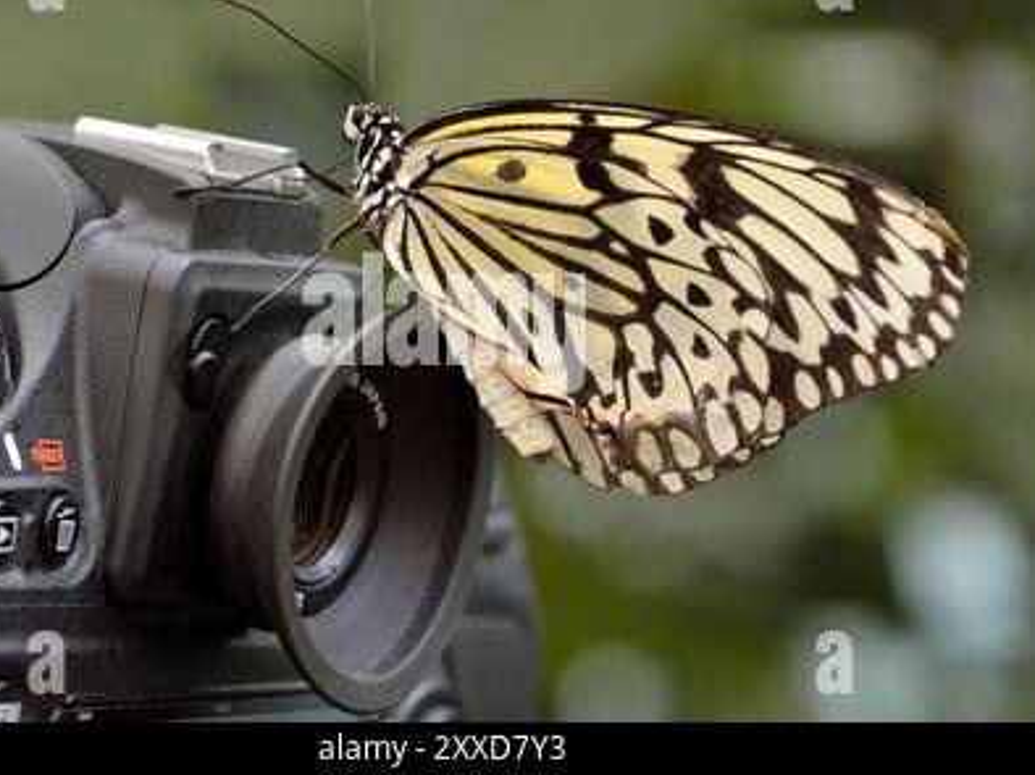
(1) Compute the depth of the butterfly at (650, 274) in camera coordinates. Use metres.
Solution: Roughly 0.423 metres from the viewpoint.
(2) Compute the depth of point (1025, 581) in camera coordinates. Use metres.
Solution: Roughly 0.511 metres from the viewpoint.
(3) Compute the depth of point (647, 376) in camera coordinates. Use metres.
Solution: Roughly 0.422 metres from the viewpoint.
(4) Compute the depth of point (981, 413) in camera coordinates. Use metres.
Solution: Roughly 0.503 metres from the viewpoint.
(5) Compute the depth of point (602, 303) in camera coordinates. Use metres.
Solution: Roughly 0.423 metres from the viewpoint.
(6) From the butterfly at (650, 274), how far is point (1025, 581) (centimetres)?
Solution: Around 11.0 centimetres.
